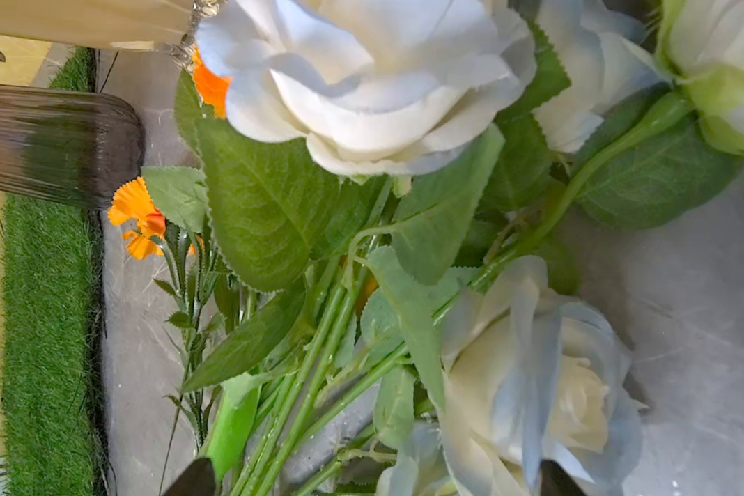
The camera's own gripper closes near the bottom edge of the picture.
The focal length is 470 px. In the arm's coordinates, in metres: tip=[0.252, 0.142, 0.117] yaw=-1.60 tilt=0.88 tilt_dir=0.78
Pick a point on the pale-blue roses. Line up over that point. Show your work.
Pale-blue roses: at (530, 375)
Spot straight below the gripper: (495, 419)
Offset right in the image ≈ 0.009 m
Offset up in the image ≈ 0.012 m
Image right, in the arm's axes = (cos(yaw), sin(yaw)) = (cos(-1.60), sin(-1.60)) = (-0.029, -1.000)
Image up, in the arm's axes = (-sin(yaw), cos(yaw)) = (1.000, -0.029)
Move = offset right * image right + offset up * image up = 0.009 * (-0.029, -1.000) + 0.012 * (1.000, -0.029) = (0.012, -0.009) m
New position = tip + move = (0.252, 0.142) + (0.012, -0.009) = (0.264, 0.133) m
Distance to move = sqrt(0.012^2 + (-0.009)^2) = 0.015 m
Lined up before moving (within 0.02 m)? 0.015 < 0.02, so yes
